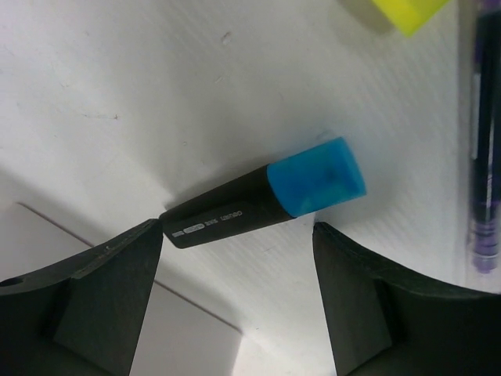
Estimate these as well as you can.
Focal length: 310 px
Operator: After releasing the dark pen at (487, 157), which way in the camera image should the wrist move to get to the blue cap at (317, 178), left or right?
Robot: left
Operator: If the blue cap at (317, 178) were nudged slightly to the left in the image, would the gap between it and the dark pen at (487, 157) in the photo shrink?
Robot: no
